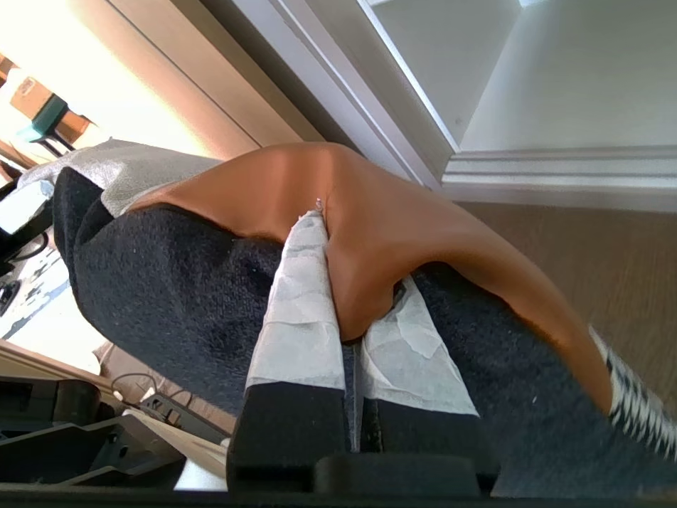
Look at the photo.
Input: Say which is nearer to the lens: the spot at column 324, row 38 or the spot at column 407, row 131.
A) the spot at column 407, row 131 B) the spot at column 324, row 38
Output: B
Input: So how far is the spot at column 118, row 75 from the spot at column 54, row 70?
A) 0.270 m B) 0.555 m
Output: A
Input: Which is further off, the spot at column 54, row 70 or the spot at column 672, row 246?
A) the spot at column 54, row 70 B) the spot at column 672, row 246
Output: A
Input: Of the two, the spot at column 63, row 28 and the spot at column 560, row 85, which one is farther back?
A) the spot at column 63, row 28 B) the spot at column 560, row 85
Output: B
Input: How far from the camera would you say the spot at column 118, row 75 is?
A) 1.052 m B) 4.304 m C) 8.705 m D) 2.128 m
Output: A
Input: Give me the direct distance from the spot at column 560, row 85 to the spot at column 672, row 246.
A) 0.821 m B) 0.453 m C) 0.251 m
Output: B
